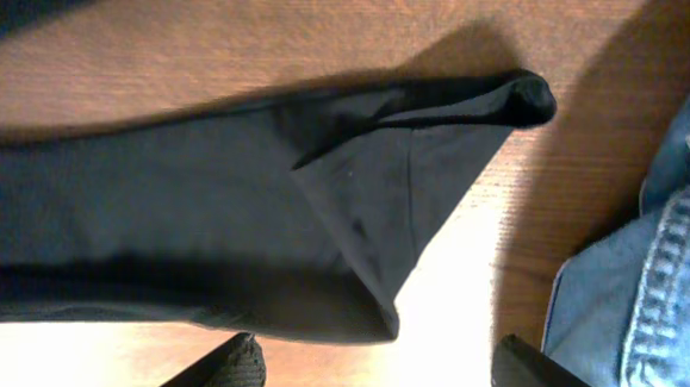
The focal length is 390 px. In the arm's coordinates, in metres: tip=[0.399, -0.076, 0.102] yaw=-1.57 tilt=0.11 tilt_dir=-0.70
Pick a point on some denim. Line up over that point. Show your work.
Denim: at (654, 331)
Where the gripper would land: (363, 215)
Offset right in the image ≈ 0.116 m
Offset up in the image ≈ -0.032 m
Image right, in the arm's axes = (cos(yaw), sin(yaw)) = (cos(-1.57), sin(-1.57)) = (0.001, -1.000)
Image up, in the arm's axes = (-sin(yaw), cos(yaw)) = (1.000, 0.001)
Move = offset right × image right + offset up × image up = 0.116 × (0.001, -1.000) + (-0.032) × (1.000, 0.001) = (-0.032, -0.116) m
New position = tip + move = (0.399, -0.076) + (-0.032, -0.116) = (0.367, -0.192) m
Distance to move = √((-0.032)² + (-0.116)²) = 0.120 m
Lined up to begin with (within 0.02 m)? 0.120 ≥ 0.02, so no
